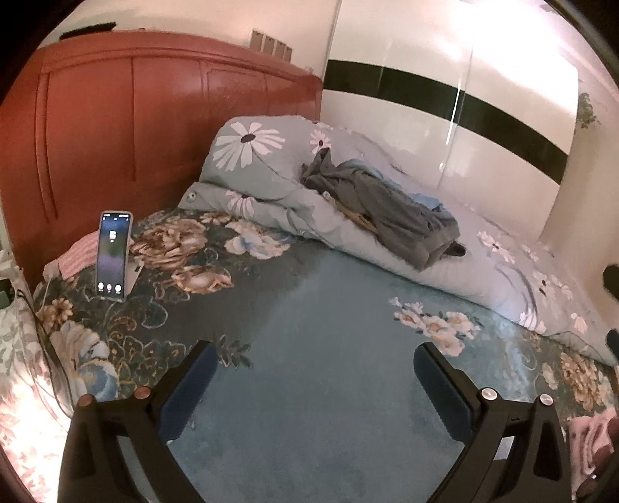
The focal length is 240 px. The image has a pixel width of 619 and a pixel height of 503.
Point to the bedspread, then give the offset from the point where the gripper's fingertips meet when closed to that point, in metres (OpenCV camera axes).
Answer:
(317, 317), offset (0.008, 0.050, 0.284)

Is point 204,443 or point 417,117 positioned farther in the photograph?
point 417,117

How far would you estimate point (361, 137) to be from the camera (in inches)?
51.02

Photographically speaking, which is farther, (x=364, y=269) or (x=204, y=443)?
(x=364, y=269)

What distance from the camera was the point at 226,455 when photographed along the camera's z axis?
0.650 feet

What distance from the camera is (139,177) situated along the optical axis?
50.9 cm

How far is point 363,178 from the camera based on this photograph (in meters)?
0.60

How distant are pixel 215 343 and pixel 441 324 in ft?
1.44

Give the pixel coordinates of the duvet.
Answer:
(503, 266)

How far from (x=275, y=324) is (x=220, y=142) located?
1.891 feet

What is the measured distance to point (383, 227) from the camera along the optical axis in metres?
0.56

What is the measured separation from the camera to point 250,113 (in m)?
0.82

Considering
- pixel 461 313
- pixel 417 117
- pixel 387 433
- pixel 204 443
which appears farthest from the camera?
pixel 417 117

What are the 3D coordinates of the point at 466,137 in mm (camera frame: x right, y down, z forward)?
(1115, -961, 1257)

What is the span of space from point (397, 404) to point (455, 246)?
0.47 m

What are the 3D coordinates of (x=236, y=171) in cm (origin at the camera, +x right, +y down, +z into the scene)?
(-22.3, -28.4, 62.3)

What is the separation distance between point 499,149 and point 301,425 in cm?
197.6

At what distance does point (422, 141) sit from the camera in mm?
1427

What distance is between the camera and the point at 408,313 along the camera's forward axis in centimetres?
45.8
